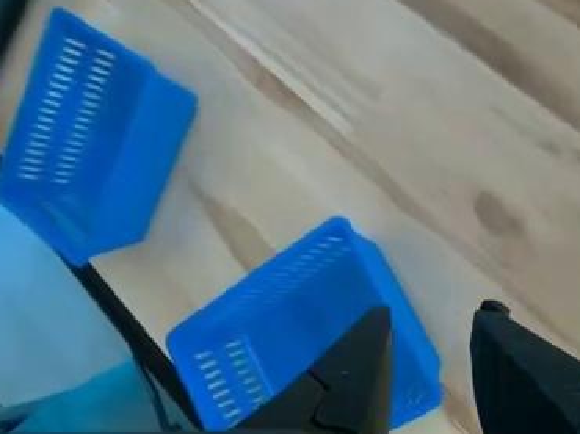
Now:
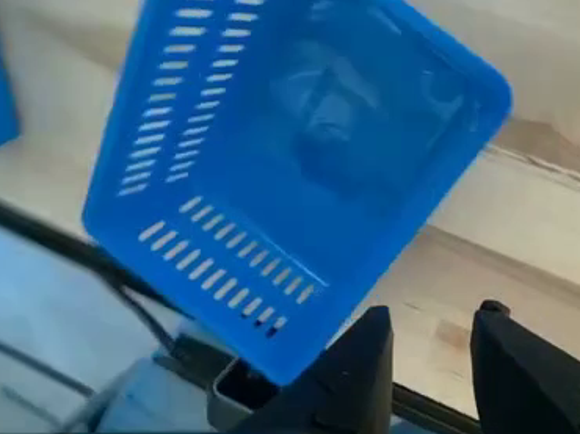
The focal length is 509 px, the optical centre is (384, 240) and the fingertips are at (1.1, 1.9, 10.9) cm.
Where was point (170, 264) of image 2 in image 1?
[206, 382]
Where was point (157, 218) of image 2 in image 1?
[209, 347]
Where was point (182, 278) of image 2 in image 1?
[209, 395]
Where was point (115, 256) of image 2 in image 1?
[177, 364]
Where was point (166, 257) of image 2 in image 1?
[206, 377]
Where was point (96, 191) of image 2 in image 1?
[190, 321]
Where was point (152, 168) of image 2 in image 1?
[226, 319]
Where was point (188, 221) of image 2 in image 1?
[226, 356]
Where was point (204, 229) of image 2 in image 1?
[234, 365]
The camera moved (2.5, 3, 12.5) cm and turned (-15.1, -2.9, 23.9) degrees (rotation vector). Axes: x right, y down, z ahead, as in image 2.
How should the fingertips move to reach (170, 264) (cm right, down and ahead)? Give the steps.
Match in image 1: (206, 382)
Lens distortion: small
Without the rotation = (206, 382) rotated by (15.1, 2.9, -23.9) degrees = (283, 297)
Disparity in x = 283 - 170 = 113 px
Pixels from centre = 283 - 384 = -101 px
Depth = (focal length * move right - pixels from centre * move ahead) / disparity = (509 * 2.5 - (-101) * 12.5) / 113 = (1272.5 - (-1262.5)) / 113 = 2535 / 113 = 22.4 cm
Right of the camera = (x - centre x) * depth / focal length = (170 - 384) * 22.4 / 509 = -9.4 cm
Down from the camera = (y - centre y) * depth / focal length = (264 - 240) * 22.4 / 509 = 1.1 cm
From the fingertips = (right, down, depth) - fingertips = (-9.4, 1.1, 22.4) - (1.1, 1.9, 10.9) = (-10.5, -0.8, 11.5) cm
Is that point where the fingertips would close? no
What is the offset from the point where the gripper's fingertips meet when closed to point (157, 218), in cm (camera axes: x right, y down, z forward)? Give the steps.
Match in image 1: (209, 347)
Lens distortion: small
Without the rotation = (209, 347) rotated by (15.1, 2.9, -23.9) degrees = (271, 268)
Disparity in x = 271 - 157 = 114 px
Pixels from centre = 271 - 384 = -113 px
Depth = (focal length * move right - pixels from centre * move ahead) / disparity = (509 * 2.5 - (-113) * 12.5) / 114 = (1272.5 - (-1412.5)) / 114 = 2685 / 114 = 23.6 cm
Right of the camera = (x - centre x) * depth / focal length = (157 - 384) * 23.6 / 509 = -10.5 cm
Down from the camera = (y - centre y) * depth / focal length = (218 - 240) * 23.6 / 509 = -1.0 cm
From the fingertips = (right, down, depth) - fingertips = (-10.5, -1.0, 23.6) - (1.1, 1.9, 10.9) = (-11.6, -2.9, 12.7) cm
Is that point where the fingertips would close? no
